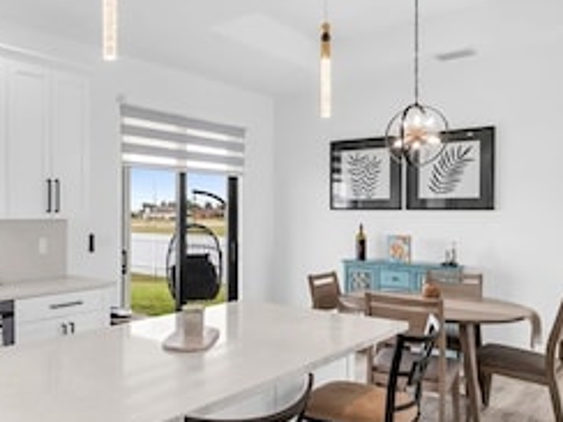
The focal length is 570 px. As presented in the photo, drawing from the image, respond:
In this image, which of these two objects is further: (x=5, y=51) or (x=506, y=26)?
(x=506, y=26)

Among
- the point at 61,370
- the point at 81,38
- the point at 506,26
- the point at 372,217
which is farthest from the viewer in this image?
the point at 372,217

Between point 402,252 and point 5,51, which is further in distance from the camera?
point 402,252

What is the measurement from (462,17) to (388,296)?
2611 mm

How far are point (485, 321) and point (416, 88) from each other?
91.3 inches

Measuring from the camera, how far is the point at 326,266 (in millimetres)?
6292

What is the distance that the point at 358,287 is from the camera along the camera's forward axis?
563cm

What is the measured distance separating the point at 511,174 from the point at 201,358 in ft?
13.7

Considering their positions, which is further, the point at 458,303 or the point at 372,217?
the point at 372,217

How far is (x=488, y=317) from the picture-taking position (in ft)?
12.8

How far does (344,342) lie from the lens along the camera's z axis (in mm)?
2224

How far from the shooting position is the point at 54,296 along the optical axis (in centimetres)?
335

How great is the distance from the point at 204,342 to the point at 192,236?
356 cm

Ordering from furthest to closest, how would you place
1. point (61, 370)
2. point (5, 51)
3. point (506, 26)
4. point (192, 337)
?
point (506, 26)
point (5, 51)
point (192, 337)
point (61, 370)

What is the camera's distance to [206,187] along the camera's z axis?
5.72m

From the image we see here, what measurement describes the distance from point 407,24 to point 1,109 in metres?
3.42

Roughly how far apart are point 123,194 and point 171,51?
126 cm

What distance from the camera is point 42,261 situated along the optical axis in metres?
3.92

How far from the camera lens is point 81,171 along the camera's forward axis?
153 inches

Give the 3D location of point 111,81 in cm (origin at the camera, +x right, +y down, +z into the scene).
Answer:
(-143, -107, 449)

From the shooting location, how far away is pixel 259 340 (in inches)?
87.4

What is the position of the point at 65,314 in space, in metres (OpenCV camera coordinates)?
(-1.40, 0.67, 3.45)

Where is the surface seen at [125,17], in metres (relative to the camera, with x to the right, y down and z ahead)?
(-1.10, -1.34, 3.78)
